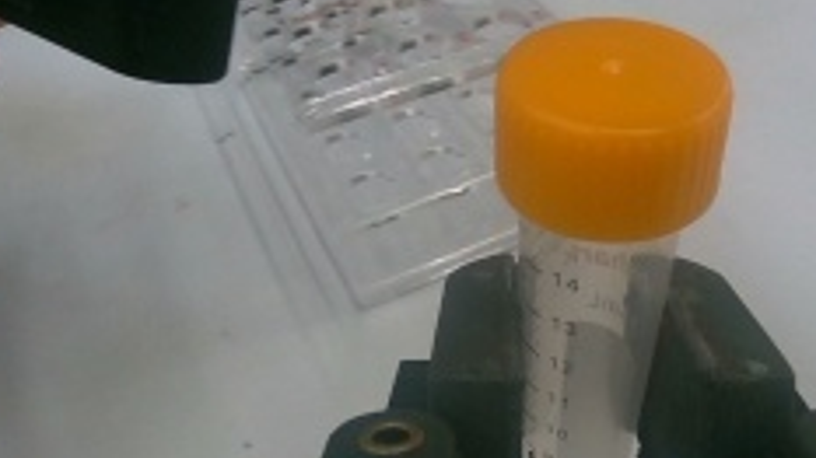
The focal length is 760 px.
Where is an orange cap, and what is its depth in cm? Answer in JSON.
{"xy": [611, 89], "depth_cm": 5.7}
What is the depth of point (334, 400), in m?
0.222
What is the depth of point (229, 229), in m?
0.272
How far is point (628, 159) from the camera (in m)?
0.057
